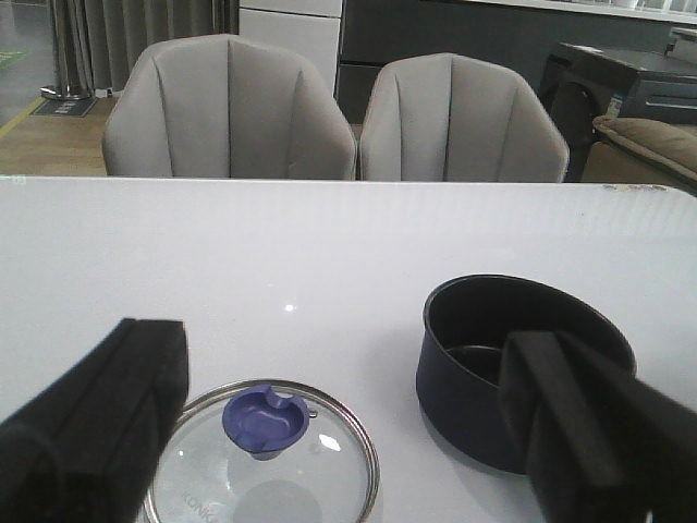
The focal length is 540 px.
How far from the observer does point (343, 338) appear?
553 mm

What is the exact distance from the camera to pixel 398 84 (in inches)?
45.30

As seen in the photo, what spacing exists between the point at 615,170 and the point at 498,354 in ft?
4.768

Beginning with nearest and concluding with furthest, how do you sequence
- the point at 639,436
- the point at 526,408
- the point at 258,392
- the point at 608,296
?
the point at 639,436 < the point at 526,408 < the point at 258,392 < the point at 608,296

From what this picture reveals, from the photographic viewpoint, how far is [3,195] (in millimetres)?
745

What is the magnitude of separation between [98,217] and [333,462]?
0.483 m

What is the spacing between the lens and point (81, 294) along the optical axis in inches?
22.58

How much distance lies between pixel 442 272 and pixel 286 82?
1.912ft

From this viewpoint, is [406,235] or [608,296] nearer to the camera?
[608,296]

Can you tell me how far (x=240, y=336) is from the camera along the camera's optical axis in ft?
1.772

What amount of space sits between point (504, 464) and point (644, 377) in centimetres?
21.8

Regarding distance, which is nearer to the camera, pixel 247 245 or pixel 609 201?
pixel 247 245

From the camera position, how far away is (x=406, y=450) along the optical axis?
1.438 ft

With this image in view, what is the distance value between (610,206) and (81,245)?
829 mm

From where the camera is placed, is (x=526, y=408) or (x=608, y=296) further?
(x=608, y=296)

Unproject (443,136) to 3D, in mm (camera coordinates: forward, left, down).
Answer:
(1221, -215, -234)

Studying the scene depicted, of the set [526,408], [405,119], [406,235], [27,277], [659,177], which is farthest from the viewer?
[659,177]

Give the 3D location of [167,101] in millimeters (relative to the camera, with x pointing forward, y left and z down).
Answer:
(1012, 340, -258)

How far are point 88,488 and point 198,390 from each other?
0.424 meters

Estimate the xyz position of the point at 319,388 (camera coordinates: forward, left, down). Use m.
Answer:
(0.488, 0.027, 0.135)

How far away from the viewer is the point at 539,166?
46.59 inches

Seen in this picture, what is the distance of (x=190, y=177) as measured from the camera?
3.510 feet

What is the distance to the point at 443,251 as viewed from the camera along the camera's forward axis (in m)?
0.739
